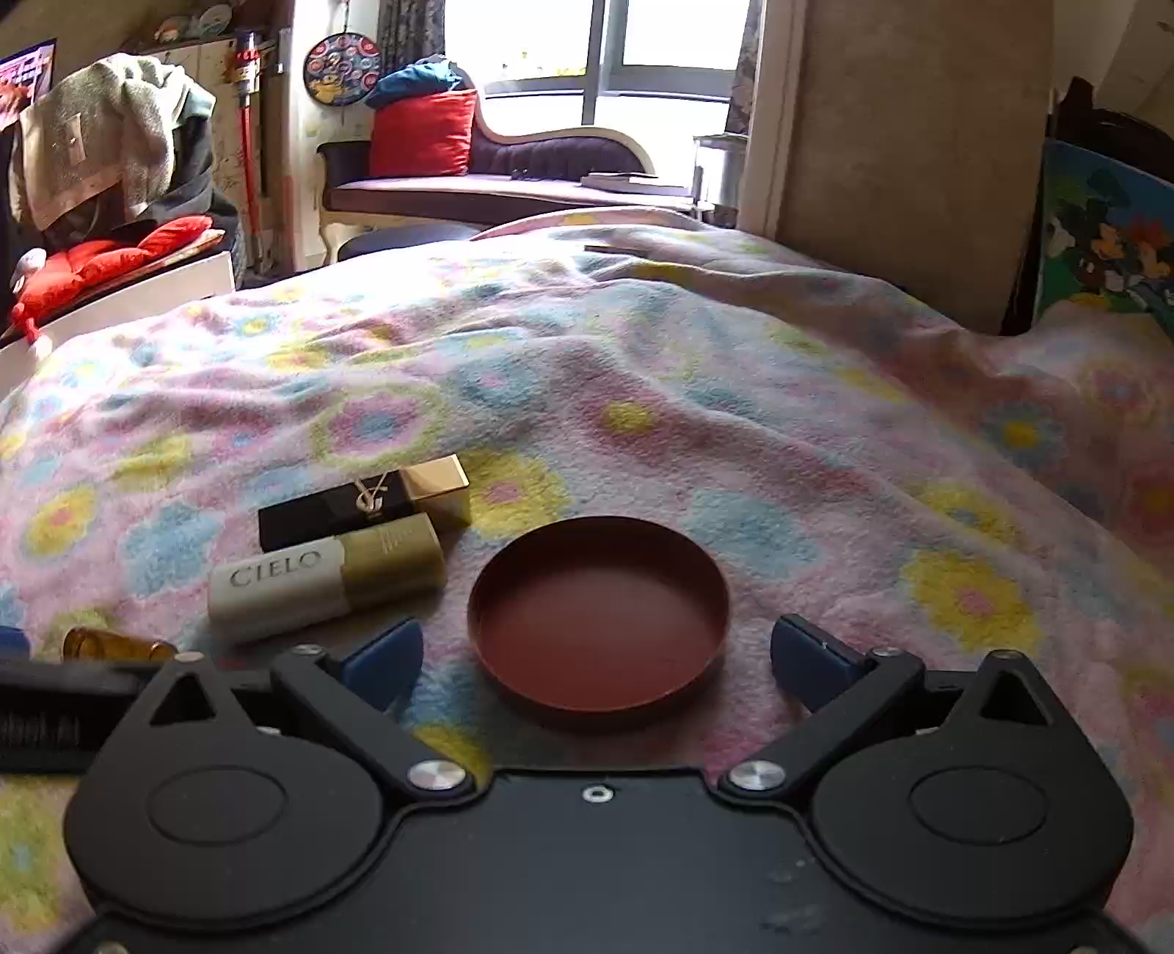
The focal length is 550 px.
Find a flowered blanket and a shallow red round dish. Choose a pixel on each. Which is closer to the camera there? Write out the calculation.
Flowered blanket: pixel (882, 472), depth: about 23.0 cm
Shallow red round dish: pixel (601, 621), depth: about 14.2 cm
Compare the depths: 14.2 < 23.0
Closer to the camera: shallow red round dish
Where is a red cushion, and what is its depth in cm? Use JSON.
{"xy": [422, 133], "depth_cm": 164.5}
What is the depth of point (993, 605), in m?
0.16
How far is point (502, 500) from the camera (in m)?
0.21
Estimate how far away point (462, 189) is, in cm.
137.1
